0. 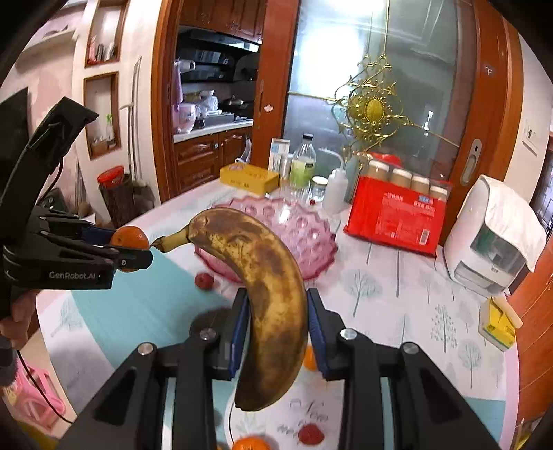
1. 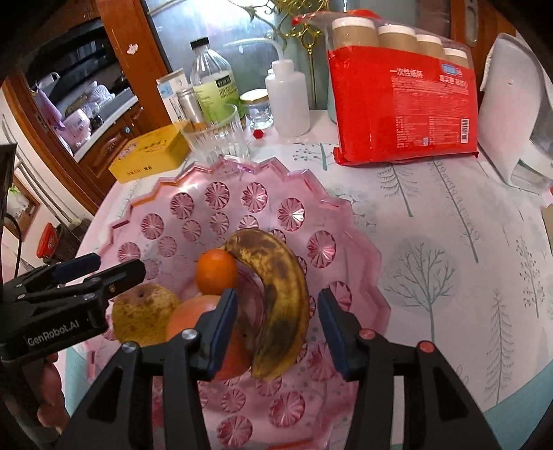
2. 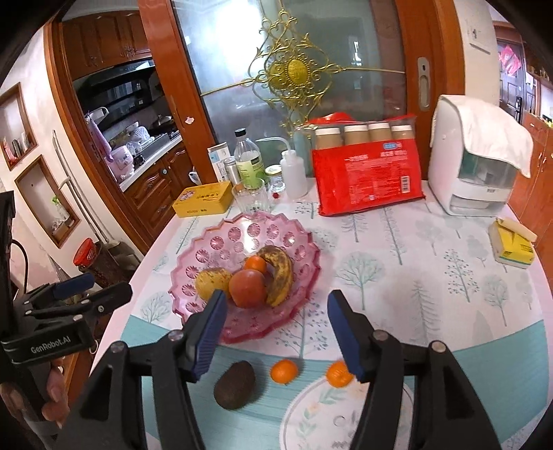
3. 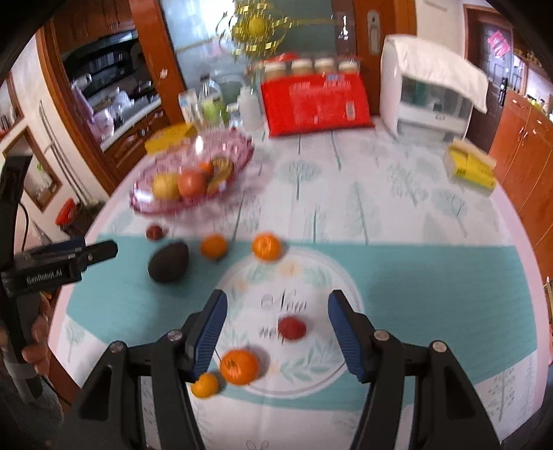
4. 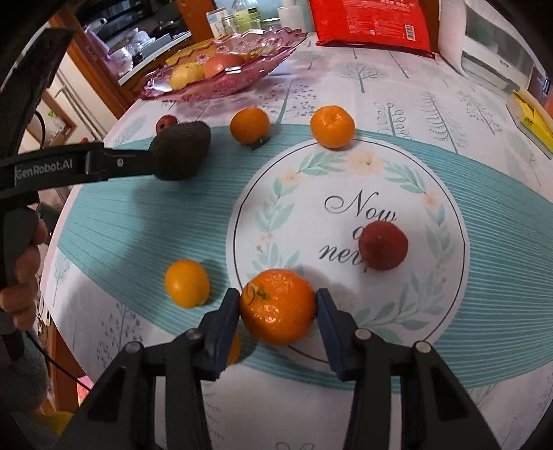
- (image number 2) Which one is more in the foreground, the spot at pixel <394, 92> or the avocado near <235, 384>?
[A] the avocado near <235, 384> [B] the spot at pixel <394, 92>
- A
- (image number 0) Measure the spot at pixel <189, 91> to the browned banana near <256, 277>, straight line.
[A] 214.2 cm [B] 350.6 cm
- A
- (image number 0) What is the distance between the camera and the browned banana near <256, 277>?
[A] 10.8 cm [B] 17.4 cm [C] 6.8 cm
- A
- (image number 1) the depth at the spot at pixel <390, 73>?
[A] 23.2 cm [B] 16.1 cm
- B
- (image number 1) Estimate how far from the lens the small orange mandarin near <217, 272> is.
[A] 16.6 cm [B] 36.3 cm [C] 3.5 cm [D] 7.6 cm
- A
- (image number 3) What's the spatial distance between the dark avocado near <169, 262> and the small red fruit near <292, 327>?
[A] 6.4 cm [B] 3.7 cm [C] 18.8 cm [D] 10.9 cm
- C
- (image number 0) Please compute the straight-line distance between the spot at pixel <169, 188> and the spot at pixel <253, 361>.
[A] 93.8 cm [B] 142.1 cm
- B
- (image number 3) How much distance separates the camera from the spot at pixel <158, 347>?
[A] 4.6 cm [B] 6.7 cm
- B
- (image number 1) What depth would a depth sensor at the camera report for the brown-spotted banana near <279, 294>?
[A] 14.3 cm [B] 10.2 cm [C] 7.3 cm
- A
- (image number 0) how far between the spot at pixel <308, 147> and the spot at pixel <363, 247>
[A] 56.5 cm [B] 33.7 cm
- B
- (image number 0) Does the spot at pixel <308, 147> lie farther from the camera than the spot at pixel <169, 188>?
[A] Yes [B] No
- B
